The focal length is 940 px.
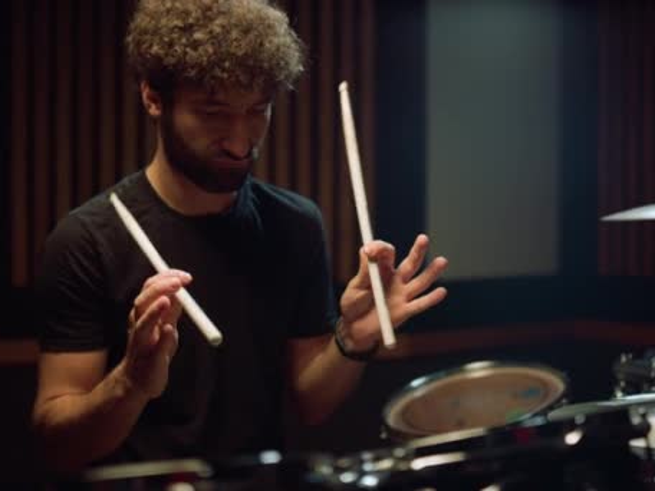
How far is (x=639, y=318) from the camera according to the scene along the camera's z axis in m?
3.80

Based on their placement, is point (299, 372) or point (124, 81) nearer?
point (299, 372)

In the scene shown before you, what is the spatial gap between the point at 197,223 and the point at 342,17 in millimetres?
1914

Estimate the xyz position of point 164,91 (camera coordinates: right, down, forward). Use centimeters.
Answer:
(-31, -30, 180)

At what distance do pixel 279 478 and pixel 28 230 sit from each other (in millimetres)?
2373

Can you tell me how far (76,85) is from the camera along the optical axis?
3.15 meters

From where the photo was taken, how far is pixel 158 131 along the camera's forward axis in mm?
1818

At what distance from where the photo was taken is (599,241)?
3984 mm

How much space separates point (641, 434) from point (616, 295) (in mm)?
2902

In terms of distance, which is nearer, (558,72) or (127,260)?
(127,260)

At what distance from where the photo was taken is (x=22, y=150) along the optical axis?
10.00ft

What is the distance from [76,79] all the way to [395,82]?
122 cm

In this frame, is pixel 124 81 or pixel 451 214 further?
pixel 451 214

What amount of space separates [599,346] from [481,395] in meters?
2.23

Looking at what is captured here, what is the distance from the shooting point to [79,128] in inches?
125

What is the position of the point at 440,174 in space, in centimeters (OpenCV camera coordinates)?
(46, -29, 379)

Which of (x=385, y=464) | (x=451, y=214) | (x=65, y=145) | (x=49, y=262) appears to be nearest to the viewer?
(x=385, y=464)

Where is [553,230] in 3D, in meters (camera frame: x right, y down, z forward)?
(0.98, -0.07, 4.07)

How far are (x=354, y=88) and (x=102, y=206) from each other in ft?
6.32

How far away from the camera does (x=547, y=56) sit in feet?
13.1

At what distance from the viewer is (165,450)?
177 cm

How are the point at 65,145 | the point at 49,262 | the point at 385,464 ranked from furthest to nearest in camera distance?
the point at 65,145 → the point at 49,262 → the point at 385,464

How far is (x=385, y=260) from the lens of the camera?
1590 mm
